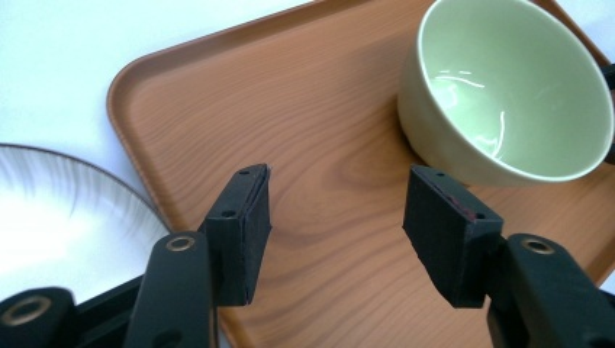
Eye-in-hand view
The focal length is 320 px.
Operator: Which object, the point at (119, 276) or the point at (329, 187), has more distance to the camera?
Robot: the point at (329, 187)
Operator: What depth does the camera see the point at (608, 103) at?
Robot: 175 mm
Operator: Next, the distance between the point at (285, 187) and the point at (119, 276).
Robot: 94 mm
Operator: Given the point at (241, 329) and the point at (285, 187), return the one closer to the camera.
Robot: the point at (241, 329)
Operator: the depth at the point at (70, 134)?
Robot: 168 mm
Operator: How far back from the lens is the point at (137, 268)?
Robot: 149 mm
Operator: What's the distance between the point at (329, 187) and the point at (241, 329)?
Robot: 91 mm
